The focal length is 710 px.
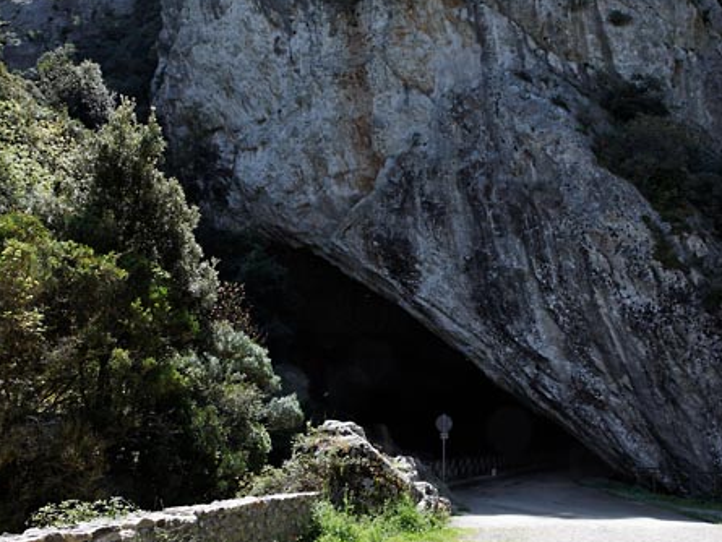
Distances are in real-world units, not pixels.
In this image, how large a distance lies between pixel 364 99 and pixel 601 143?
839cm

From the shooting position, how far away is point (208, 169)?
88.3 ft

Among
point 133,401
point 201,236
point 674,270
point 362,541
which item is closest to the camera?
point 362,541

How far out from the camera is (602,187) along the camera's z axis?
21943 millimetres

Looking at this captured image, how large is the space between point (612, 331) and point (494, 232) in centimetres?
496

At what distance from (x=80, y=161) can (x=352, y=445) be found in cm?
804

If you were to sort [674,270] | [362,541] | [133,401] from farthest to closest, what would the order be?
[674,270] > [133,401] > [362,541]

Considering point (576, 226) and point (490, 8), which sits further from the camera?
point (490, 8)

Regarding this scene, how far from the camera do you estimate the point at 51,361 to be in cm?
1030

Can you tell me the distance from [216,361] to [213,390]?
29.8 inches

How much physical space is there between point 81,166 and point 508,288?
13039mm

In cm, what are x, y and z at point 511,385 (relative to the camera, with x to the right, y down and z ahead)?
(491, 372, 2275)

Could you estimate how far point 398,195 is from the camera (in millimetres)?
24297

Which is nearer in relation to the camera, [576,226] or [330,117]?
[576,226]

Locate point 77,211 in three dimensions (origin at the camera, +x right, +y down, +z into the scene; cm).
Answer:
(-549, -114, 1424)

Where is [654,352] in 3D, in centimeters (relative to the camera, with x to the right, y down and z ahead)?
(844, 235, 1991)

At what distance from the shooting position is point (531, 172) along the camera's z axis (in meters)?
23.1

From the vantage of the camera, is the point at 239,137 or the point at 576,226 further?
the point at 239,137

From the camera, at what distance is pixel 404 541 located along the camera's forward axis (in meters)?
10.5

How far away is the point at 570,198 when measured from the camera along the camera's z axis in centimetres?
2216

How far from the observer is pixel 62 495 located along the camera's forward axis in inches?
399

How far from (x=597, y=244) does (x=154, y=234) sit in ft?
43.0

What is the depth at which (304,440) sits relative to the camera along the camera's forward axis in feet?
44.1
